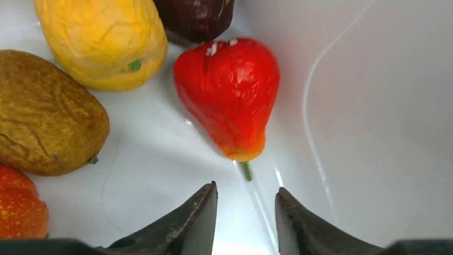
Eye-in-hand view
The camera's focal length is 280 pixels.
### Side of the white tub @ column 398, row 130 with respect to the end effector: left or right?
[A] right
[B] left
[A]

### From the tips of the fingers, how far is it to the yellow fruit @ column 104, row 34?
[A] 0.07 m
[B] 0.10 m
[B]

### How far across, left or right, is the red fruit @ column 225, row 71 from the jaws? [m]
0.01 m left

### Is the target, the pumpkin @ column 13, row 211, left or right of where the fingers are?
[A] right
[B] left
[B]

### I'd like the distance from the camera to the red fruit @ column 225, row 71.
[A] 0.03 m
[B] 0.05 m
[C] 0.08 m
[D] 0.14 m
[D]

